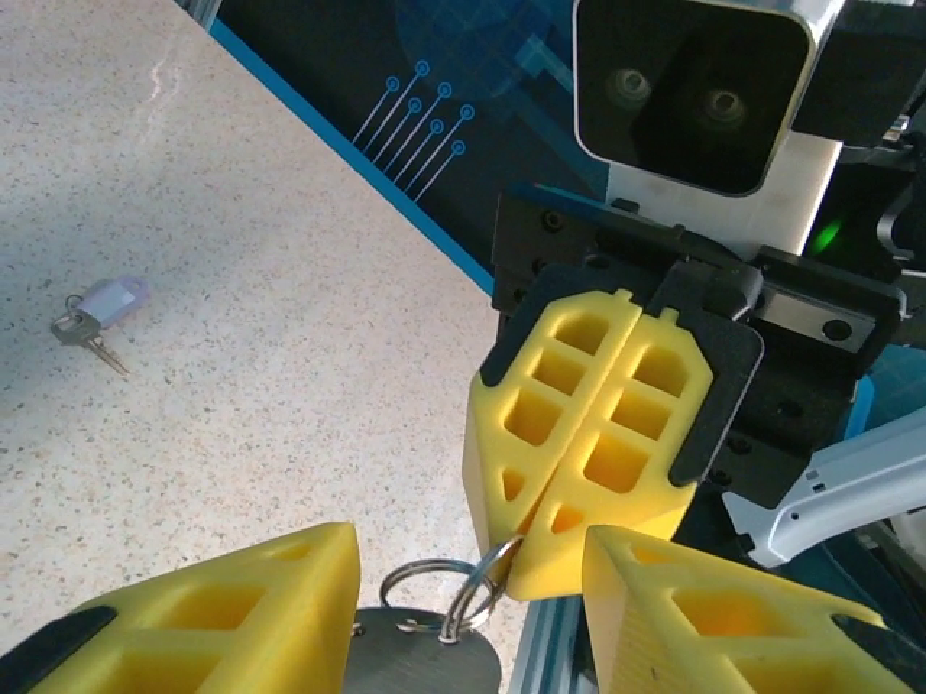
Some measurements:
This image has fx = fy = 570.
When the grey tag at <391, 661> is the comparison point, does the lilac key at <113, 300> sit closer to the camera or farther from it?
Farther.
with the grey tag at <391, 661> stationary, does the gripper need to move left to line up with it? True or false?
True.
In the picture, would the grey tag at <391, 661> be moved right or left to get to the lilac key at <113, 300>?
Left.
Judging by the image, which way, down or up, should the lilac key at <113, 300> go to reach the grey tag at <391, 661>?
Down.
